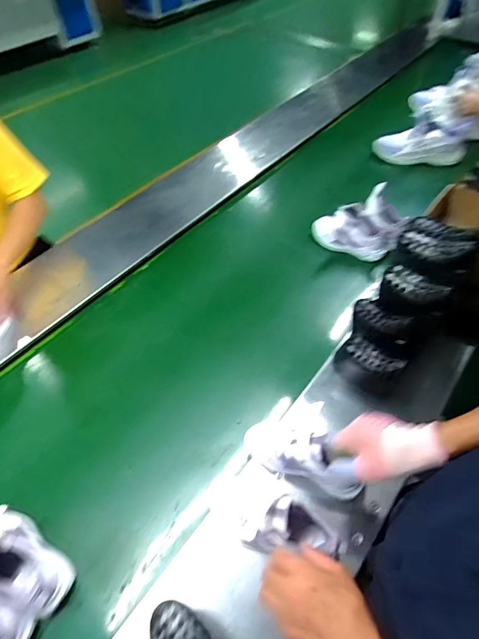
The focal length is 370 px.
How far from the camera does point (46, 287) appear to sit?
1001 millimetres

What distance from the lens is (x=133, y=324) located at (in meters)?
1.073

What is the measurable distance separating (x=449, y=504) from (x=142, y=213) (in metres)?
1.048

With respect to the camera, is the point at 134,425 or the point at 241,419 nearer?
the point at 134,425

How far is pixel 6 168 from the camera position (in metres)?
0.926

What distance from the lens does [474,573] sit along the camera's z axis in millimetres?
285

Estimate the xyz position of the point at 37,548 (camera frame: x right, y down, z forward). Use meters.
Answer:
(-0.325, 0.367, 0.602)

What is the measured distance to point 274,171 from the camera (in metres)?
1.401

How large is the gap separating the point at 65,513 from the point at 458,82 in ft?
6.267

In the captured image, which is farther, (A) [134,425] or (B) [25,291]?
(A) [134,425]

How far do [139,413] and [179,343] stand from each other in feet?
0.780

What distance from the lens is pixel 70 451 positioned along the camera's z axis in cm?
104.7

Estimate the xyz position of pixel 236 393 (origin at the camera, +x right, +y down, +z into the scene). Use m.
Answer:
(-0.011, 0.242, 1.227)

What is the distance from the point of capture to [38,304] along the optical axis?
100.6 cm

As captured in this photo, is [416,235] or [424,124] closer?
[416,235]

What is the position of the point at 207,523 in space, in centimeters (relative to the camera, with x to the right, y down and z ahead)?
(-5.4, 33.9, 62.5)

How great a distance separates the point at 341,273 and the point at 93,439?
858mm

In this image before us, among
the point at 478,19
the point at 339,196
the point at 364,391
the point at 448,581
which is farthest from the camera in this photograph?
the point at 478,19

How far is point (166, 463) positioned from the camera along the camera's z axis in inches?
45.34

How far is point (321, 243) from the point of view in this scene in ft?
3.520

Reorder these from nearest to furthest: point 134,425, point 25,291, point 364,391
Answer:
1. point 364,391
2. point 25,291
3. point 134,425

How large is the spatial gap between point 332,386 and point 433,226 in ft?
1.350

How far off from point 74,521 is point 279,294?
2.852ft
